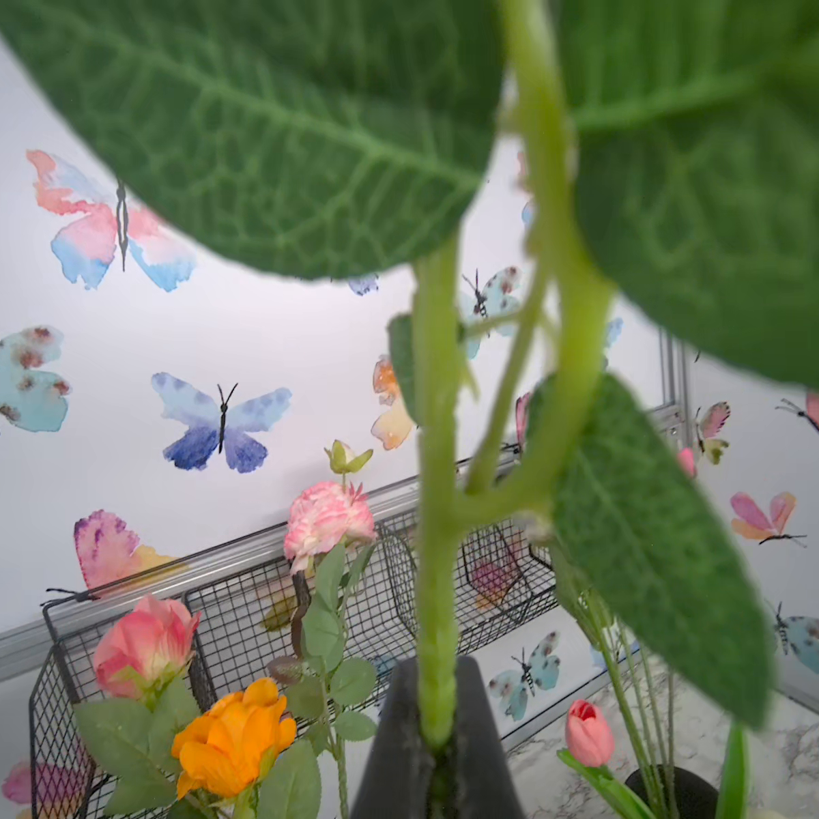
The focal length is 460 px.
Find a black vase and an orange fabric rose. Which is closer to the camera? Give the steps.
Black vase: pixel (689, 789), depth ≈ 41.5 cm
Orange fabric rose: pixel (239, 731), depth ≈ 29.0 cm
Comparison: 29.0 < 41.5
Answer: orange fabric rose
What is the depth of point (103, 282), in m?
0.436
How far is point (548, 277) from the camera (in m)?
0.061
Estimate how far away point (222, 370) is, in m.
0.491
